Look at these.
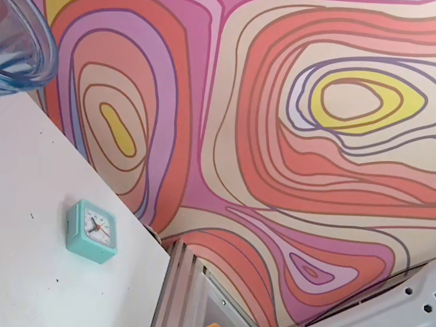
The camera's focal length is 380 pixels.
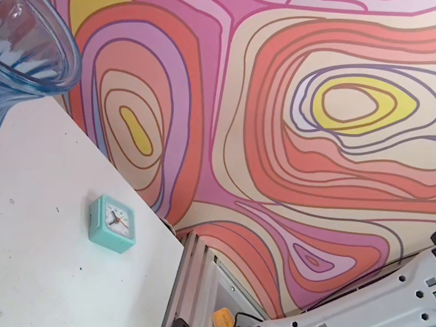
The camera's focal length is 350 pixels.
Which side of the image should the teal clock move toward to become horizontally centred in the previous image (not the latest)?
right
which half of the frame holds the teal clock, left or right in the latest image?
left
